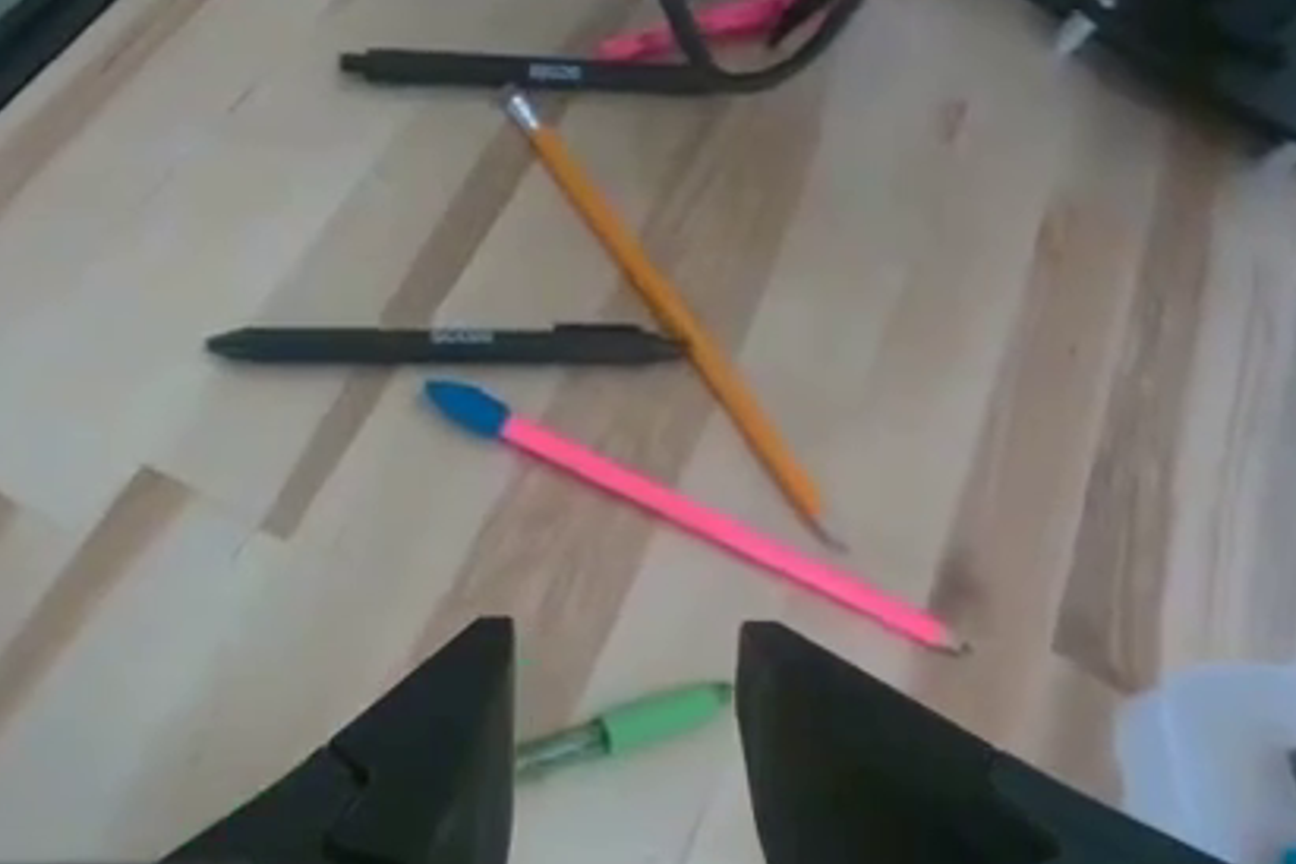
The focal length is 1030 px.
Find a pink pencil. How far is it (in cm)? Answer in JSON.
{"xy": [688, 509], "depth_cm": 30.5}
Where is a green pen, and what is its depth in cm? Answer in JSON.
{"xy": [622, 733], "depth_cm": 27.1}
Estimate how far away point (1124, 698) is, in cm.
32.4
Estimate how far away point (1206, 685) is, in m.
0.293
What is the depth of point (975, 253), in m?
0.380
